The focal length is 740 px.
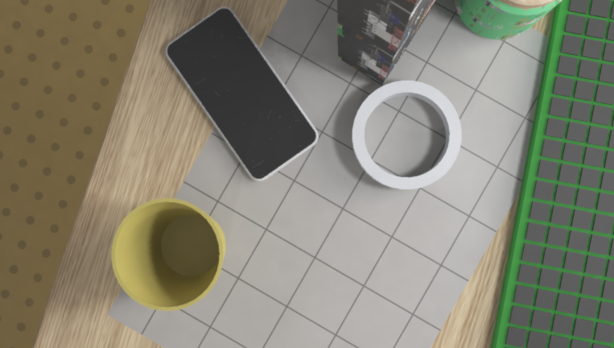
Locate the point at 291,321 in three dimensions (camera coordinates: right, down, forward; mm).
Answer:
(-14, 136, 683)

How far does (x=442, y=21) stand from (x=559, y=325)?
29.5 centimetres

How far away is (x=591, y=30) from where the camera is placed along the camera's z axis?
66.1cm

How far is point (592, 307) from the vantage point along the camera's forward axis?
655 mm

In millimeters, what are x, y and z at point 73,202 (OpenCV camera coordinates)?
(-411, 50, 1316)

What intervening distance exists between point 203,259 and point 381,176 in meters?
0.181

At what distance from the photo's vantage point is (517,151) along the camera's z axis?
0.678 m

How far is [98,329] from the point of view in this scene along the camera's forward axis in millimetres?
691

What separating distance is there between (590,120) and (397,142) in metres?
0.174

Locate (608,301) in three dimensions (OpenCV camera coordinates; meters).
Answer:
(0.270, 0.114, 0.658)

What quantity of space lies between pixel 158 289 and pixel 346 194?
188 mm

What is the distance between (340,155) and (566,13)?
9.46 inches

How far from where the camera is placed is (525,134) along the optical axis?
2.225ft

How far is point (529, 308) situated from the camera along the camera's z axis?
0.658 m

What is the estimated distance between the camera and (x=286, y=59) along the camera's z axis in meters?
0.689

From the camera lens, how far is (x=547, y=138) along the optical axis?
26.00 inches

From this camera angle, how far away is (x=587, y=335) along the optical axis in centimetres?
65.5

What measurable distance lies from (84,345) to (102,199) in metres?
0.136
